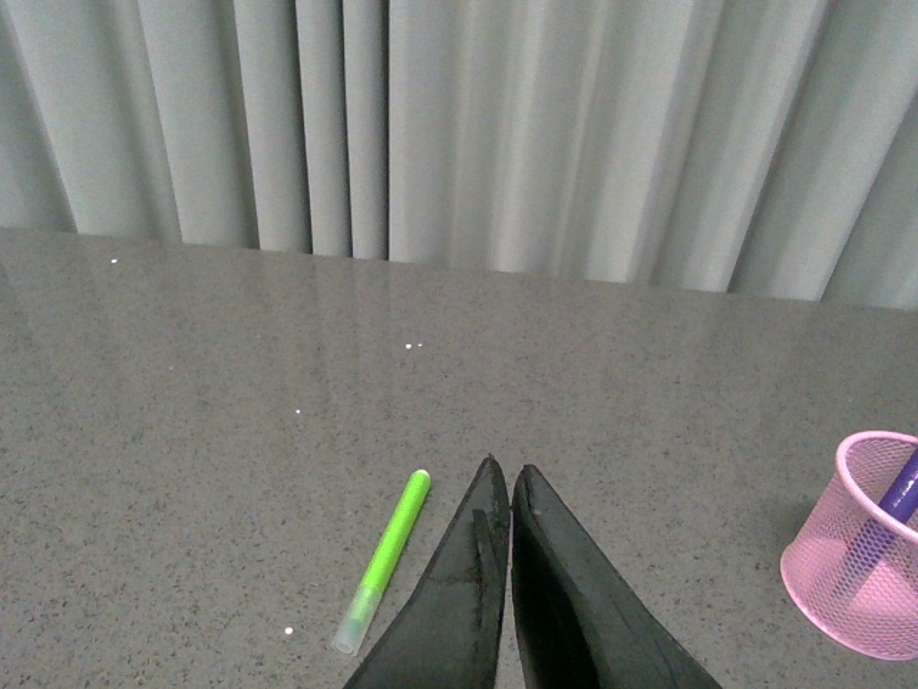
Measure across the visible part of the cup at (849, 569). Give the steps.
True size ≈ 12.0 cm
Edge pixels: (849, 437), (849, 648)
Size in pixels = 648 - 437 = 211 px
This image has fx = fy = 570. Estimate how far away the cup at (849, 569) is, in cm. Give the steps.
Depth = focal length × true size / size in pixels = 570 × 12.0 / 211 = 32.4 cm
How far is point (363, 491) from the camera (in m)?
0.40
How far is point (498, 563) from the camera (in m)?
0.07
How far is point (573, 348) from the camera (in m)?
0.58
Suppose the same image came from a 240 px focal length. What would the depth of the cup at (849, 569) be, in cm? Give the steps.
Depth = focal length × true size / size in pixels = 240 × 12.0 / 211 = 13.6 cm
